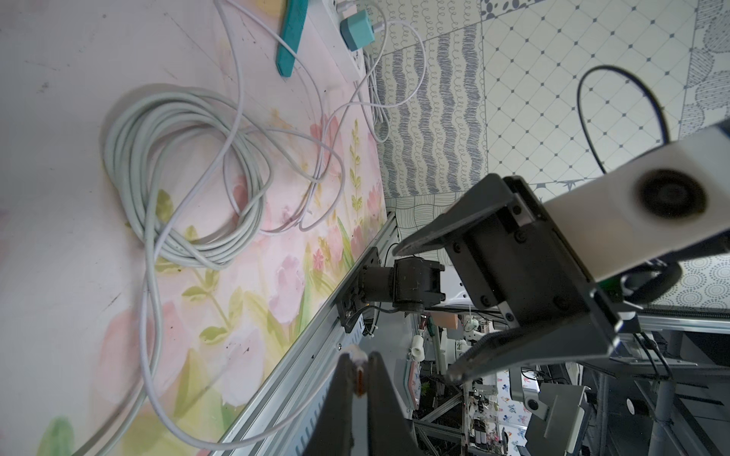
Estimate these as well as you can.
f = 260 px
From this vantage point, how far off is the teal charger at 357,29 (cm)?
41.2 cm.
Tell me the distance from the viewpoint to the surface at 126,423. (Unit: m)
0.168 m.
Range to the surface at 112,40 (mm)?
170 mm.
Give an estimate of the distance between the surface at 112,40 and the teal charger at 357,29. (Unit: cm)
34.1 cm.
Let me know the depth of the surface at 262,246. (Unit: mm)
282 mm.
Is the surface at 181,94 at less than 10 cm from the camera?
Nope.
